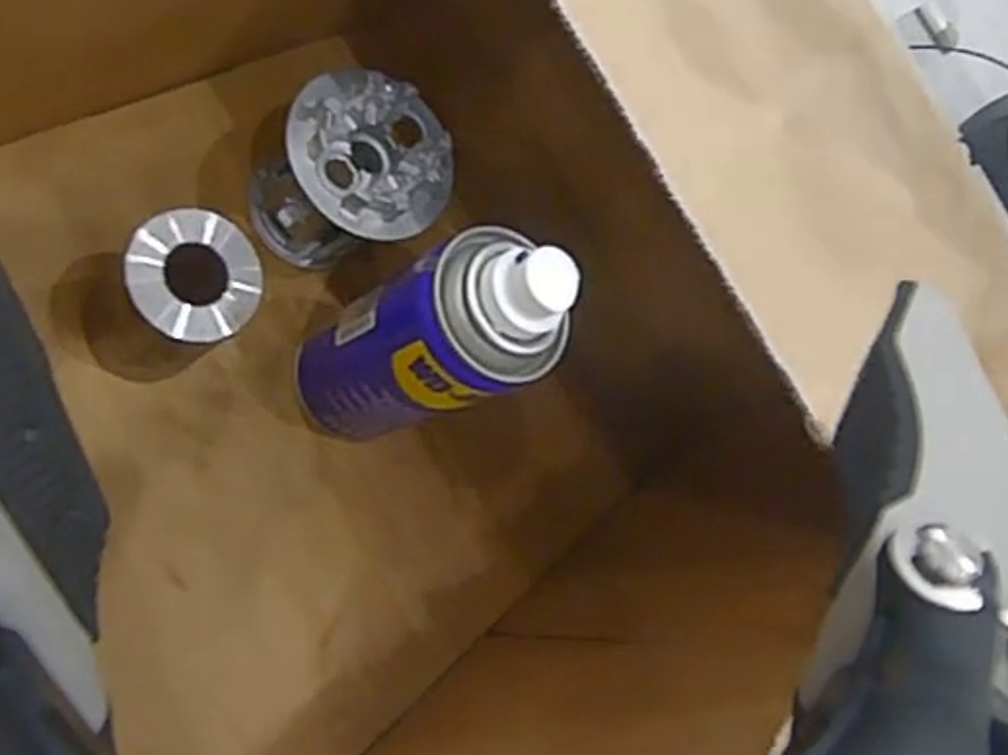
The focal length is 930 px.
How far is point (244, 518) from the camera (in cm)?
29.6
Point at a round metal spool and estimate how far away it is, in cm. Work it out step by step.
Location: (370, 152)
Opposite edges: (254, 192), (444, 130)
Size in pixels = sqrt((444 - 254)^2 + (192 - 130)^2) = 200 px
True size ≈ 6.7 cm
Depth = focal length * true size / size in pixels = 930 * 6.7 / 200 = 31.2 cm
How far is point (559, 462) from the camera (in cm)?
36.8
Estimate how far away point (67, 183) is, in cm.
29.6
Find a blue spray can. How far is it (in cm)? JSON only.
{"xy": [473, 323], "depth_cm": 23.8}
